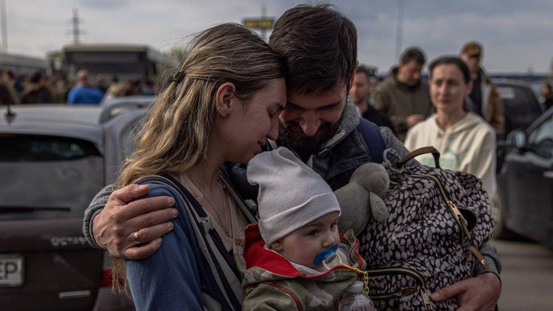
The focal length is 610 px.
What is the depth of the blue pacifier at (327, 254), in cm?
159.0
